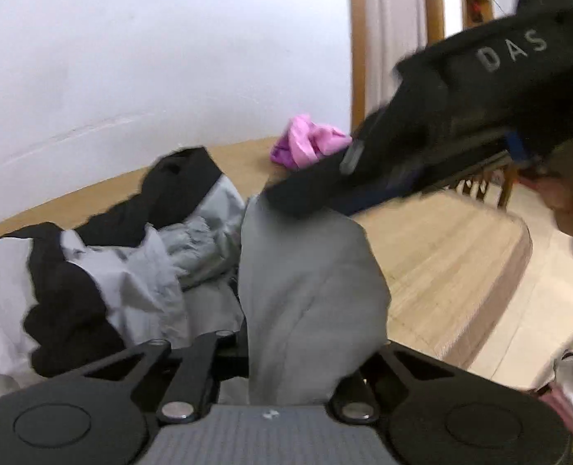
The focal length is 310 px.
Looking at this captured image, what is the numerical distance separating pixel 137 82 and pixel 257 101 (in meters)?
0.41

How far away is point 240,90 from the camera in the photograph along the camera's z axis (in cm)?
92.5

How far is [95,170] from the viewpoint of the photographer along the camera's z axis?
29.21 inches

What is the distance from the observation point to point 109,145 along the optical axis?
2.436ft

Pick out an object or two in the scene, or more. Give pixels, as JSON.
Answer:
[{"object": "grey jacket", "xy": [306, 283]}]

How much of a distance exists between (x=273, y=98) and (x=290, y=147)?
1.163 feet

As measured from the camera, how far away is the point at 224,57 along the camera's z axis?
838 millimetres

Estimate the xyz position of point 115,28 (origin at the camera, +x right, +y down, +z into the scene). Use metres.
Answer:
(-0.451, -0.561, 0.596)

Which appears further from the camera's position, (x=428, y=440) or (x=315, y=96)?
(x=315, y=96)

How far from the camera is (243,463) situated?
0.138ft

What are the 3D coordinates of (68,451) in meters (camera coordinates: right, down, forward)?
(-0.042, 0.042, 0.036)

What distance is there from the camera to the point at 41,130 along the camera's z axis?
0.59 m

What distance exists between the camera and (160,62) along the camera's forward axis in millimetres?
727

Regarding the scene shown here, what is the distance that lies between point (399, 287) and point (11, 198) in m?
0.95

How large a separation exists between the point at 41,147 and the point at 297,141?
701 millimetres

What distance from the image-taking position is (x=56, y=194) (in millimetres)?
686

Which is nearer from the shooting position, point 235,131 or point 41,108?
point 41,108

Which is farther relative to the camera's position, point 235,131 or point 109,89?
point 235,131
